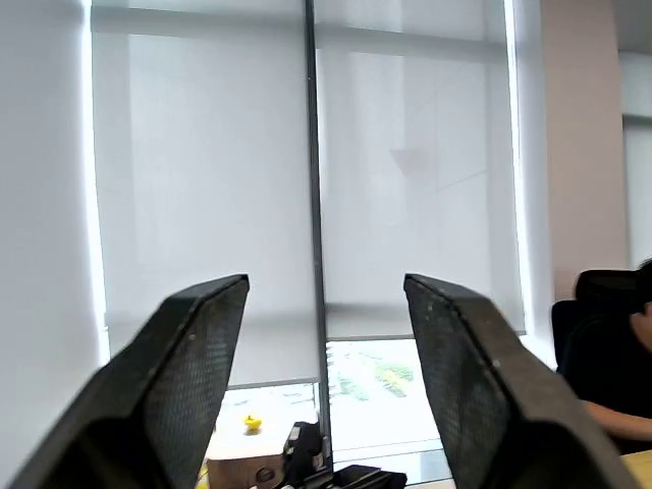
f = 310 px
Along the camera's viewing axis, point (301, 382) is 1.49 metres out.
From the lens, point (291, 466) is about 0.28 metres away.
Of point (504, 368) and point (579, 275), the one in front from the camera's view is point (504, 368).
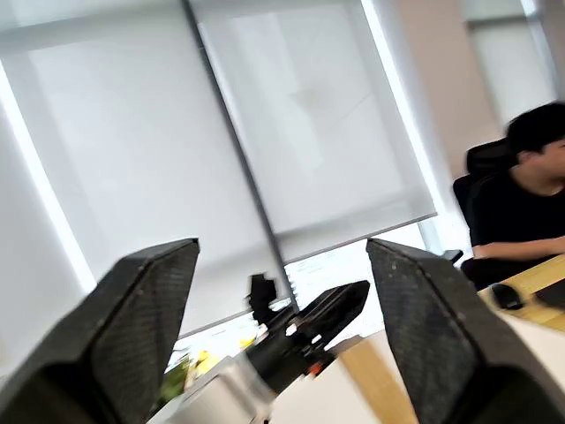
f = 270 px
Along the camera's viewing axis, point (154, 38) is 1.41 metres out.
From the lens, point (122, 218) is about 1.36 metres away.
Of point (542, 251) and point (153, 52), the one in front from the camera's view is point (542, 251).
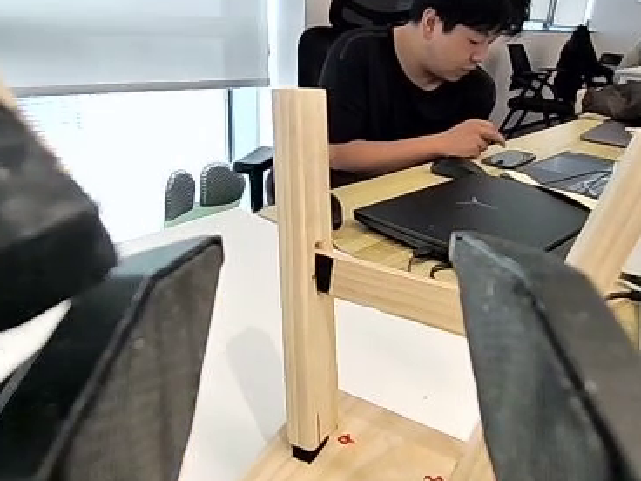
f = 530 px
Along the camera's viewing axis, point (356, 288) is 0.29 metres out.
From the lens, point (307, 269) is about 0.29 metres away.
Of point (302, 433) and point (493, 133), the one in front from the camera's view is point (302, 433).
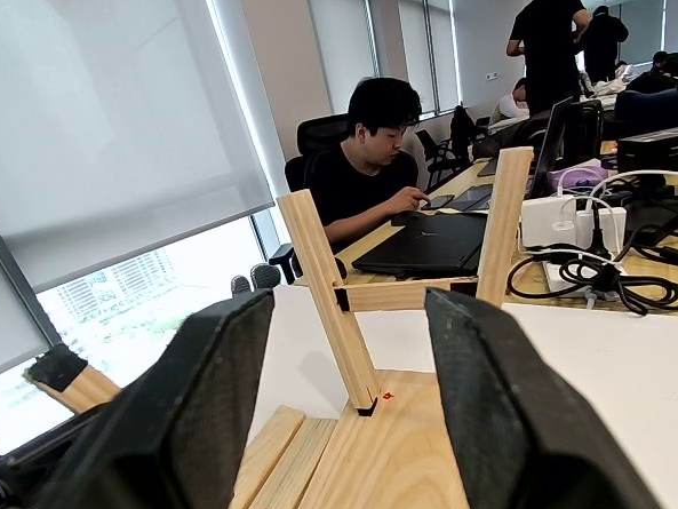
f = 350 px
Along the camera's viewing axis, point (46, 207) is 1.23 metres out.
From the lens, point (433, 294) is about 0.10 metres away.
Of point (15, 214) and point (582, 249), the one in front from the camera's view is point (582, 249).
